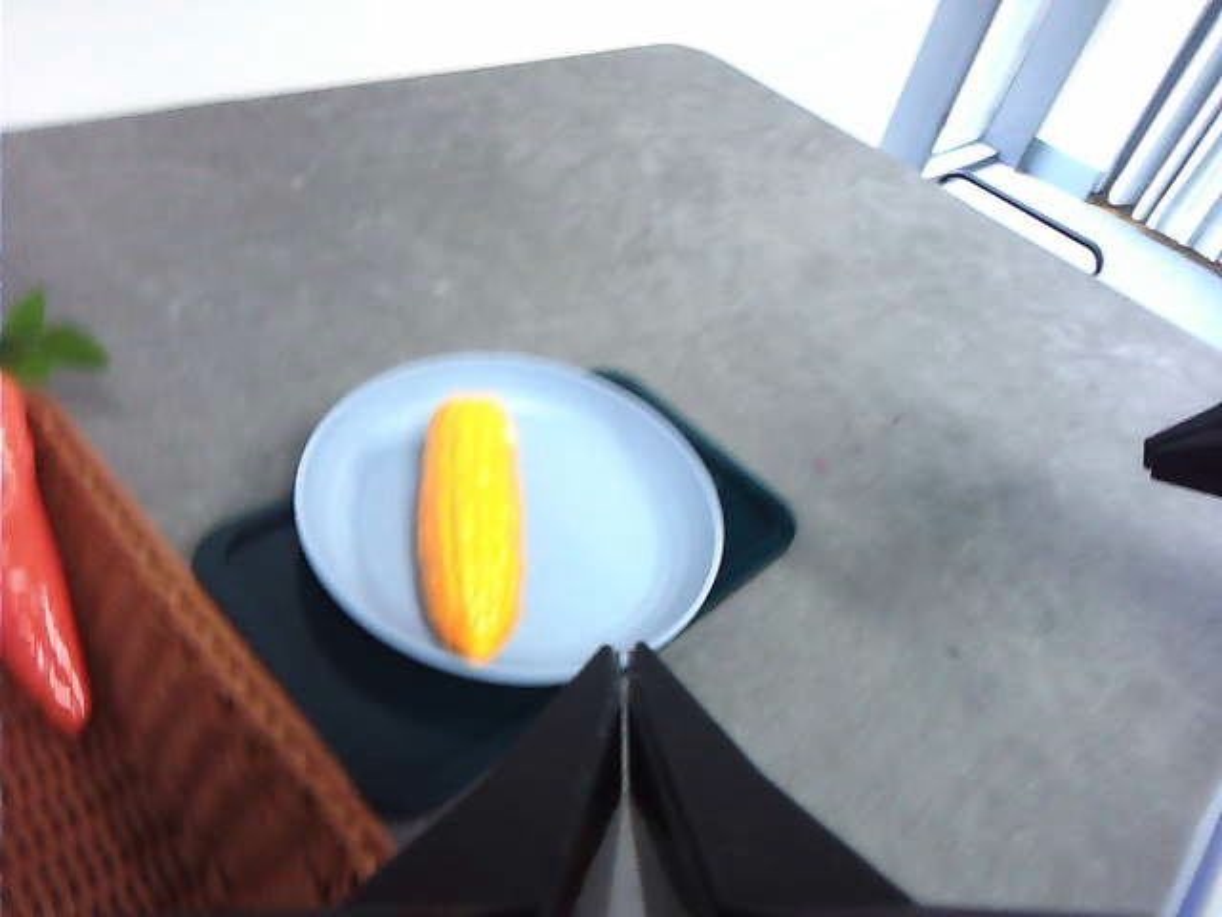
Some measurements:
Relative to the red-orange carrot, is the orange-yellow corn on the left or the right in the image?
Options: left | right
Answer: right
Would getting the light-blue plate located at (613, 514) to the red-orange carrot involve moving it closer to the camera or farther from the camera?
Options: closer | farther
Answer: closer
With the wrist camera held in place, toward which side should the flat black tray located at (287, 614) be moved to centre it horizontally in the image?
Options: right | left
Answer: right
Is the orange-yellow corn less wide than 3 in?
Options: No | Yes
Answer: Yes
